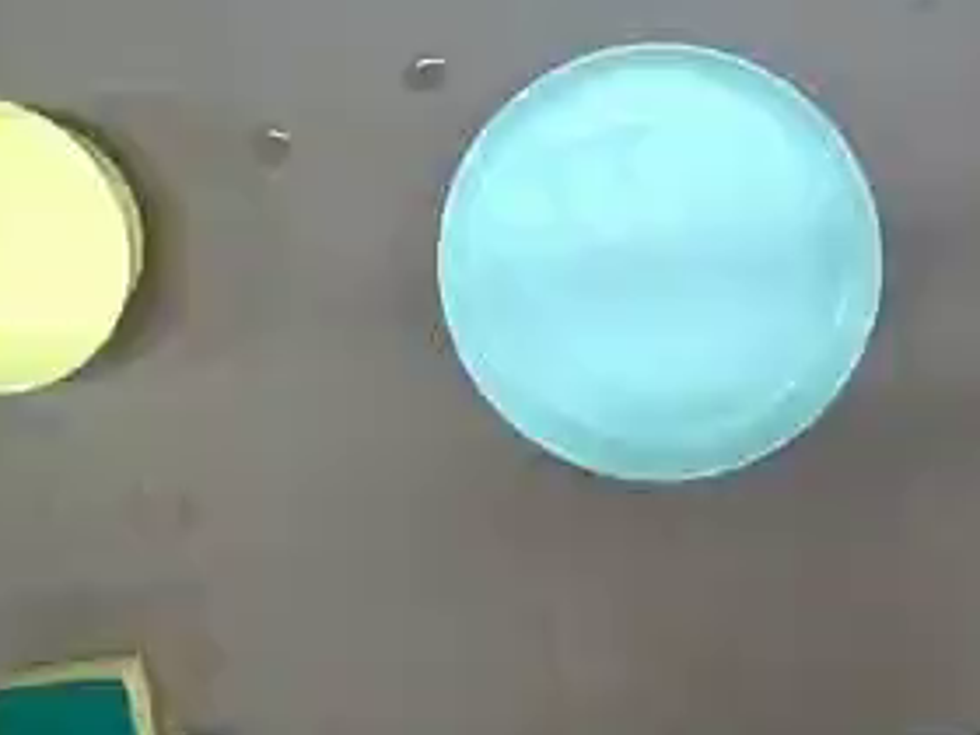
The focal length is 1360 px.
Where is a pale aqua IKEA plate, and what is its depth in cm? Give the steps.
Pixel: (663, 253)
Edge pixels: (439, 262), (880, 262)
Span in the image = 880 - 439 = 441 px
Real span ≈ 18.4 cm
Depth = focal length · real span / span in the image = 1360 · 18.4 / 441 = 56.7 cm
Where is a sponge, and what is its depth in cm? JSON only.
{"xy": [71, 729], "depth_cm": 59.9}
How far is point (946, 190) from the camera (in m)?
0.576
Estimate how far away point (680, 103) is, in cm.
56.4
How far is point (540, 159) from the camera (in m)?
0.570
